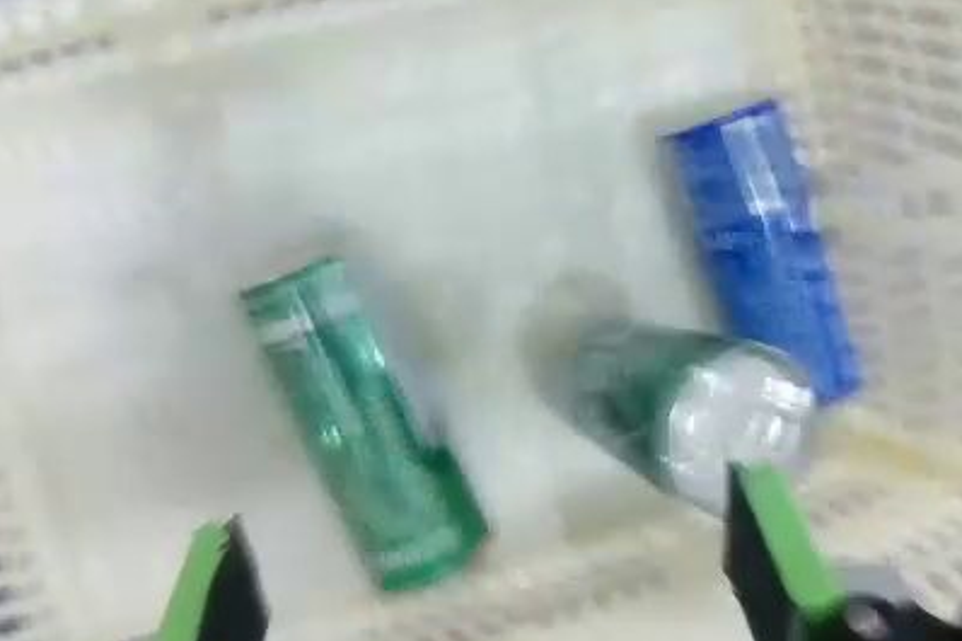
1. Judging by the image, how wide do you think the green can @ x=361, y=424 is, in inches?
about 1.6 inches
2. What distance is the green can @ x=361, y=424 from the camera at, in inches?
about 12.2 inches
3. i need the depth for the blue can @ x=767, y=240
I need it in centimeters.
about 32.5 centimeters
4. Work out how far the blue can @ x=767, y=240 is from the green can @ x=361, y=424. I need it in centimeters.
about 16.9 centimeters
